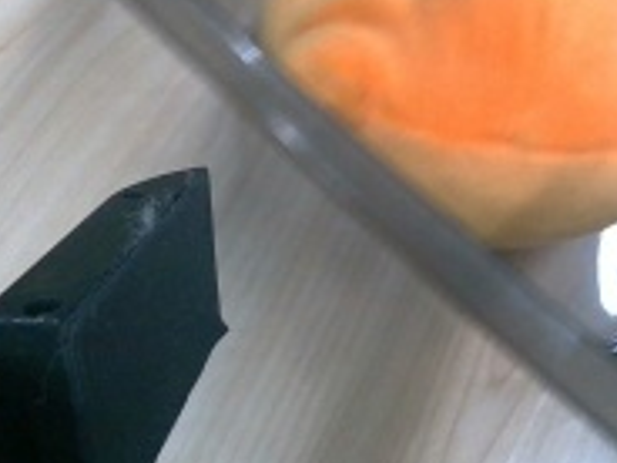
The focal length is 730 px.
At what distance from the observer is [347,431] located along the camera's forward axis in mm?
241

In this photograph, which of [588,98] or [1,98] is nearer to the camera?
[588,98]

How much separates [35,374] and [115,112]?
0.221 metres

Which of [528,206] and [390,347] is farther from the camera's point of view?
[390,347]

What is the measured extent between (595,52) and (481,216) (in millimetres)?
45

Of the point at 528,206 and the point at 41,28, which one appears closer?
the point at 528,206

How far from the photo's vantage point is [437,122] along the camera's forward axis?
158 millimetres

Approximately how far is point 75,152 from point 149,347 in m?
0.208

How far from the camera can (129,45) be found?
28.7cm

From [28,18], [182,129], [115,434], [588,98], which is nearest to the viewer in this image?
[115,434]

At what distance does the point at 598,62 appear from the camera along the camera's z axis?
15.0cm

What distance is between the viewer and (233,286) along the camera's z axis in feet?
0.849

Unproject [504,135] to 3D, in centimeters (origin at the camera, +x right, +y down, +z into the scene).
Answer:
(4.4, -2.1, 15.6)

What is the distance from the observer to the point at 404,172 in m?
0.163

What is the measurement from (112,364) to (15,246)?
8.35 inches

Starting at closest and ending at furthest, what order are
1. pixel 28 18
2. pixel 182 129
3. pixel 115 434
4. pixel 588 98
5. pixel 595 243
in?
pixel 115 434 → pixel 588 98 → pixel 595 243 → pixel 182 129 → pixel 28 18

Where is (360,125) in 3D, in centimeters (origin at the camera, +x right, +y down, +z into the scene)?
(1.2, -2.4, 16.4)

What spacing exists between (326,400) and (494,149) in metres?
0.120

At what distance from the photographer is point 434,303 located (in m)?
0.246

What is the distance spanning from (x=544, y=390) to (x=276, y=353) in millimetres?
90

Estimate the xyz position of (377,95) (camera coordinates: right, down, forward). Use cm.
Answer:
(1.6, -3.1, 16.1)

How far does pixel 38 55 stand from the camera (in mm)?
291

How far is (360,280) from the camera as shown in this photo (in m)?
0.252
